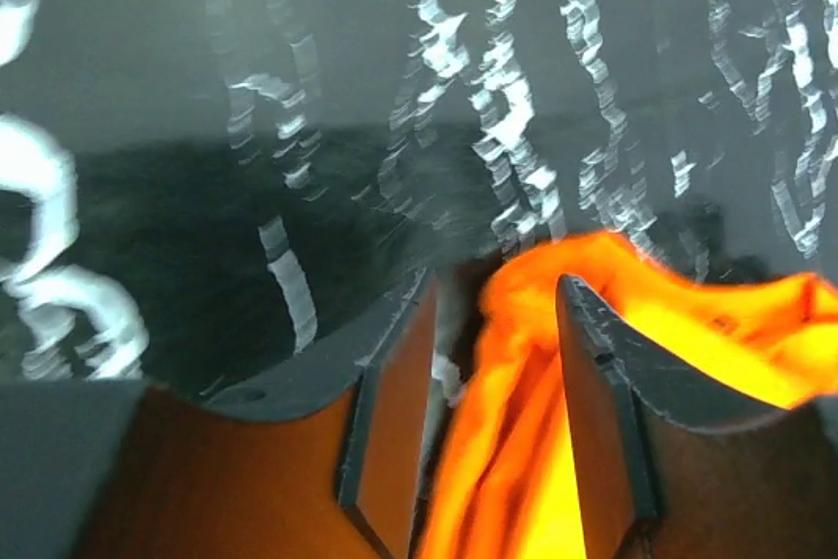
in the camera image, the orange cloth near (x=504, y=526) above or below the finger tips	Below.
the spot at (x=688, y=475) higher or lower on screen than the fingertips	Lower.
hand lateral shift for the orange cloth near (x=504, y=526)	Right by 0.2 cm.
